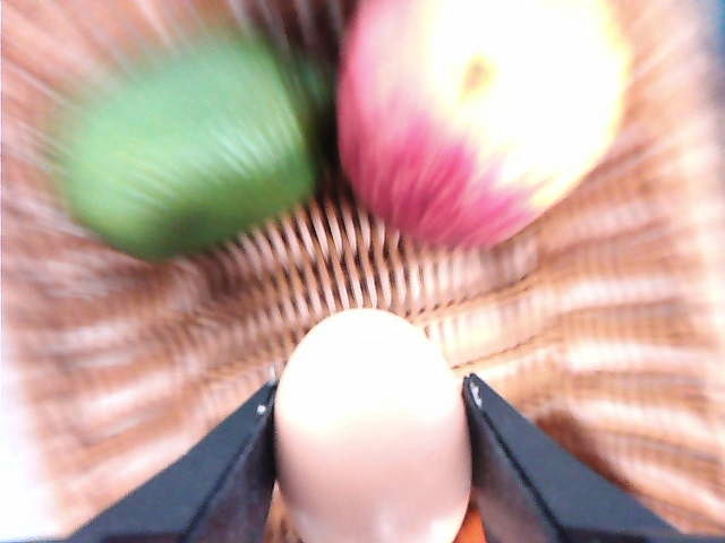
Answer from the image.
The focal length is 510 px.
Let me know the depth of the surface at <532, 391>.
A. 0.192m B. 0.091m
A.
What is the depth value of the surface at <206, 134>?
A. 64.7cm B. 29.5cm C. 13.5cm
C.
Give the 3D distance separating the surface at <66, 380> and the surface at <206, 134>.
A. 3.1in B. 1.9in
A.
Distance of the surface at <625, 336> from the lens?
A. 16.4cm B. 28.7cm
A.
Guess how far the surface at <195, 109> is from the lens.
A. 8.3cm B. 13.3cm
B.
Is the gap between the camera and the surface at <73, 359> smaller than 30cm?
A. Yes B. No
A.
